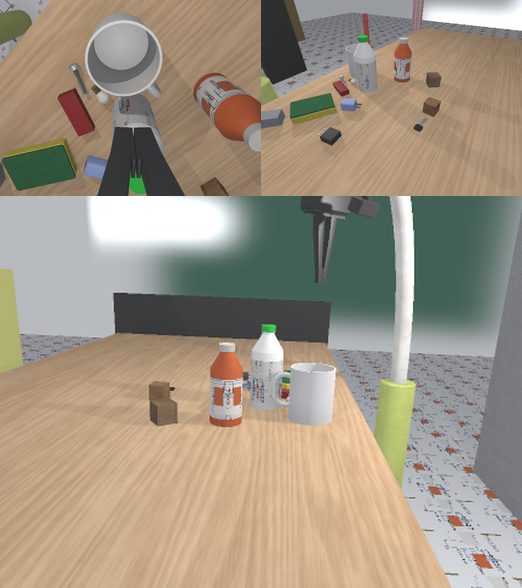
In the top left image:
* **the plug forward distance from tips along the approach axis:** 24 cm
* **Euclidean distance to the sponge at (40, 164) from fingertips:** 35 cm
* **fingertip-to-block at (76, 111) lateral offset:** left by 8 cm
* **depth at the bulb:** 39 cm
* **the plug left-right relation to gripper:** left
